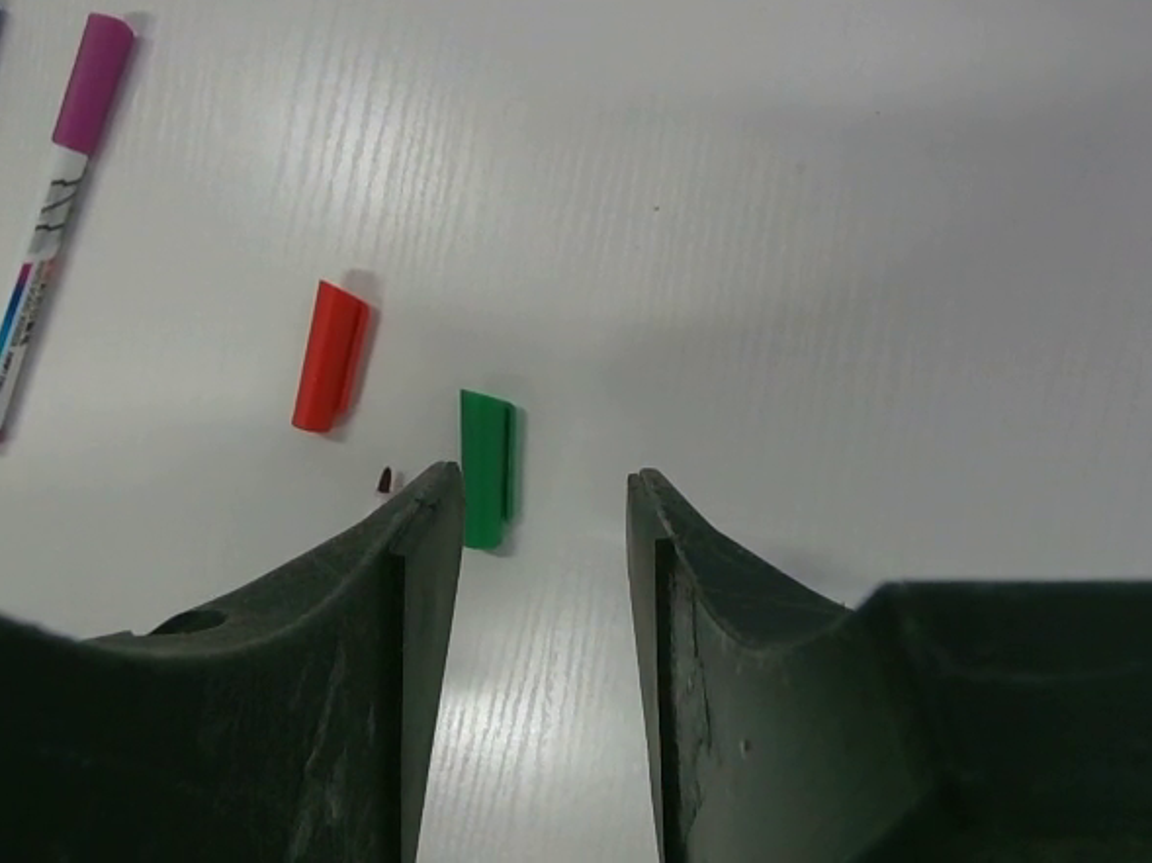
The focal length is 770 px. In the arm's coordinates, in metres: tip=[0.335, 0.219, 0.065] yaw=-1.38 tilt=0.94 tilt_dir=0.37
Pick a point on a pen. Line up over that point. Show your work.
Pen: at (100, 61)
Going straight down, the gripper lands at: (613, 458)
Offset right in the picture ≈ -0.155 m
Offset up in the picture ≈ 0.119 m
Picture right, in the arm's axes = (cos(yaw), sin(yaw)) = (cos(-1.38), sin(-1.38)) = (0.190, -0.982)
Picture up, in the arm's axes = (-sin(yaw), cos(yaw)) = (0.982, 0.190)
Move = offset right × picture right + offset up × picture up = -0.155 × (0.190, -0.982) + 0.119 × (0.982, 0.190) = (0.087, 0.175) m
New position = tip + move = (0.335, 0.219) + (0.087, 0.175) = (0.422, 0.394) m
Length of the move = √(0.087² + 0.175²) = 0.195 m
Lined up before moving (within 0.02 m)? 0.195 ≥ 0.02, so no
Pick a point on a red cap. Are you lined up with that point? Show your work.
Red cap: at (339, 316)
Going straight down, the gripper lands at: (613, 458)
Offset right in the picture ≈ -0.075 m
Offset up in the picture ≈ 0.039 m
Picture right, in the arm's axes = (cos(yaw), sin(yaw)) = (cos(-1.38), sin(-1.38)) = (0.190, -0.982)
Picture up, in the arm's axes = (-sin(yaw), cos(yaw)) = (0.982, 0.190)
Move = offset right × picture right + offset up × picture up = -0.075 × (0.190, -0.982) + 0.039 × (0.982, 0.190) = (0.024, 0.081) m
New position = tip + move = (0.335, 0.219) + (0.024, 0.081) = (0.359, 0.300) m
Length of the move = √(0.024² + 0.081²) = 0.084 m
Lined up (within 0.02 m)? 0.084 ≥ 0.02, so no
